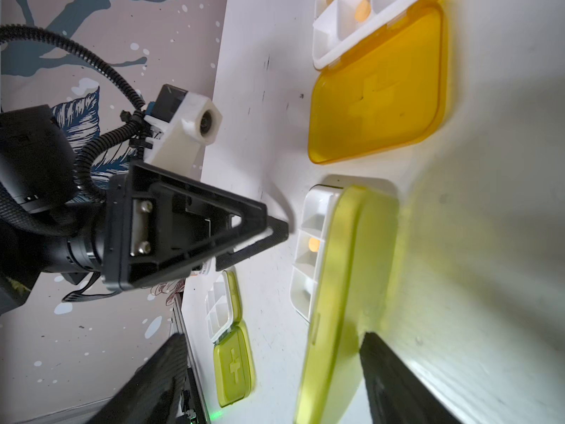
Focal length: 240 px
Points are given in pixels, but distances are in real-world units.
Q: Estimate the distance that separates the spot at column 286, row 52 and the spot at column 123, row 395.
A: The distance separating the spot at column 286, row 52 and the spot at column 123, row 395 is roughly 11.3 inches.
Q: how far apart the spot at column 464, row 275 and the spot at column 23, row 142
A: A straight line from the spot at column 464, row 275 to the spot at column 23, row 142 would be 10.4 inches long.
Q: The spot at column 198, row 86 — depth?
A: The spot at column 198, row 86 appears at a camera distance of 20.6 inches.
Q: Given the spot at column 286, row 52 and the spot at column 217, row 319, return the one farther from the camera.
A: Of the spot at column 286, row 52 and the spot at column 217, row 319, the more distant from the viewpoint is the spot at column 217, row 319.
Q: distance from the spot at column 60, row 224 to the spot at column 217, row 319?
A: Straight-line distance, the spot at column 60, row 224 to the spot at column 217, row 319: 8.4 inches.
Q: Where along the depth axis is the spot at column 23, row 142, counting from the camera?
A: The camera is separated from the spot at column 23, row 142 by 5.8 inches.
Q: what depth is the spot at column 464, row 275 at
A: The picture puts the spot at column 464, row 275 at a depth of 4.5 inches.
